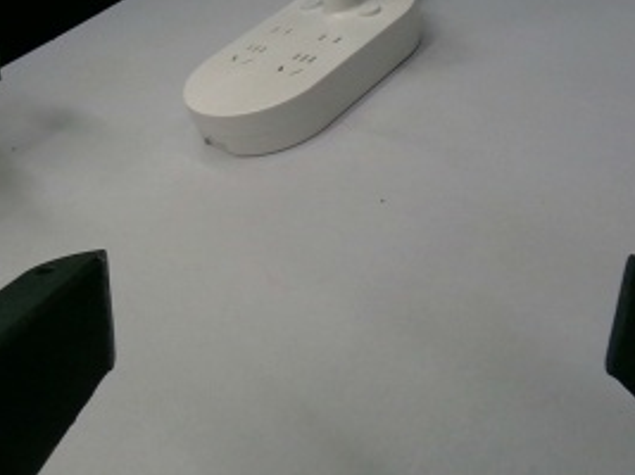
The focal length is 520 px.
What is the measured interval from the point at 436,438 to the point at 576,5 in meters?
0.299

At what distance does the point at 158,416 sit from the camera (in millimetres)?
201

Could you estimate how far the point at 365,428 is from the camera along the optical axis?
0.586 ft

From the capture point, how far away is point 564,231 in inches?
8.42

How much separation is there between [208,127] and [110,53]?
24.6 cm

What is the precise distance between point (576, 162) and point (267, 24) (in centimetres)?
22.6

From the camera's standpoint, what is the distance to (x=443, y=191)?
24.7cm

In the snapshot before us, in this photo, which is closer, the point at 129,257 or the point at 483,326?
the point at 483,326

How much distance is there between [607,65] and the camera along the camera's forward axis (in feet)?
0.927

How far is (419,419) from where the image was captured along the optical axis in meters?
0.176

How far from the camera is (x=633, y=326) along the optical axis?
0.085 meters

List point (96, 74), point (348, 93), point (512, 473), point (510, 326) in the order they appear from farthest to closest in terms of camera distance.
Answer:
point (96, 74)
point (348, 93)
point (510, 326)
point (512, 473)

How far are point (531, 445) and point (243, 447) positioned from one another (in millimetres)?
96

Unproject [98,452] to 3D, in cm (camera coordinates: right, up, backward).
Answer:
(-8.4, -8.3, -19.7)

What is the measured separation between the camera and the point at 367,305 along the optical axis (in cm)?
21.3

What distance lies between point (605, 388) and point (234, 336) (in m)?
0.137

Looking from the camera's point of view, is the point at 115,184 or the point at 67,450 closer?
the point at 67,450

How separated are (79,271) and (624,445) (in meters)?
0.159

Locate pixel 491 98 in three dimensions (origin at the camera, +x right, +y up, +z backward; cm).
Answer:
(9.6, 7.7, -28.8)

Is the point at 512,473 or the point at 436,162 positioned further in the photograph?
the point at 436,162

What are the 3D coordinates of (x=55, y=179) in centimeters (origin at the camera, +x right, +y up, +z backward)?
(-17.7, 3.9, -34.3)

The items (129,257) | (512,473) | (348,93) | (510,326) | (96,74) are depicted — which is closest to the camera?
(512,473)

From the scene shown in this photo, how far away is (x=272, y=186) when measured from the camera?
0.281 meters
